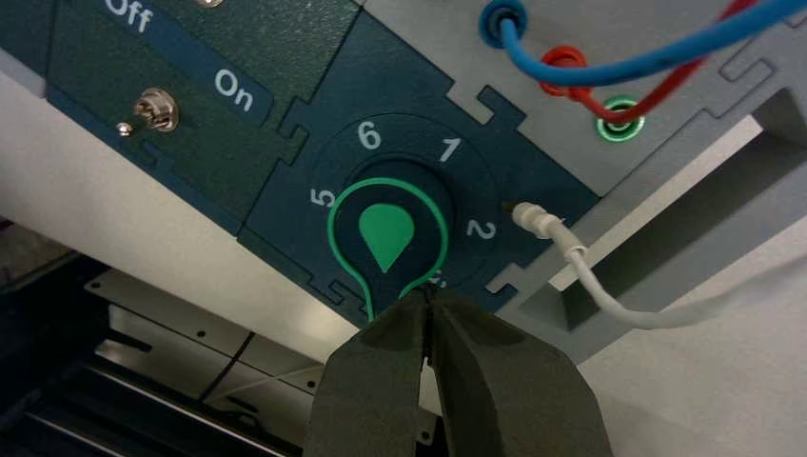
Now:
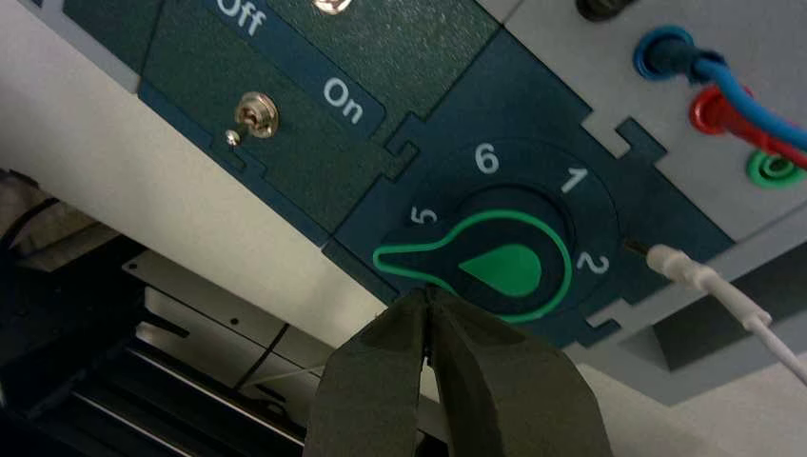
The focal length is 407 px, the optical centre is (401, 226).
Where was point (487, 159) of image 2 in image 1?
[370, 136]
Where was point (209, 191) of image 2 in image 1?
[153, 199]
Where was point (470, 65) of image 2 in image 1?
[340, 47]
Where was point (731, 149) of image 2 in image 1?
[579, 108]
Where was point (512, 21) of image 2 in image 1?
[369, 2]
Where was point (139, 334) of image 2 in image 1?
[99, 351]
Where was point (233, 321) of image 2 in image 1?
[200, 333]
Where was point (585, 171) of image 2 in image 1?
[458, 140]
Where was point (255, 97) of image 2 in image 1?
[153, 92]
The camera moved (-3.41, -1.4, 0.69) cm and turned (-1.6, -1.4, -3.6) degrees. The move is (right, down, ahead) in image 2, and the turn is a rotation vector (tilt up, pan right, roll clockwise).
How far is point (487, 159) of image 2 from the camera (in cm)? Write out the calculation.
In image 1: (370, 136)
Lens distortion: small
With the camera's turn undone = (370, 136) rotated by (1.6, 1.4, 3.6) degrees = (386, 123)
Disparity in x = 386 − 487 = -101 px
Pixels from centre = 386 − 401 = -15 px
Depth = (focal length × move right − pixels from centre × move ahead) ÷ disparity = (407 × (-3.41) − (-15) × 0.69) ÷ (-101) = (-1387.87 − (-10.35)) ÷ (-101) = -1377.52 ÷ (-101) = 13.6 cm
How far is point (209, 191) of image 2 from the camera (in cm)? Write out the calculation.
In image 1: (153, 199)
Lens distortion: small
With the camera's turn undone = (153, 199) rotated by (1.6, 1.4, 3.6) degrees = (168, 173)
Disparity in x = 168 − 209 = -41 px
Pixels from centre = 168 − 401 = -233 px
Depth = (focal length × move right − pixels from centre × move ahead) ÷ disparity = (407 × (-3.41) − (-233) × 0.69) ÷ (-41) = (-1387.87 − (-160.77)) ÷ (-41) = -1227.1 ÷ (-41) = 29.9 cm
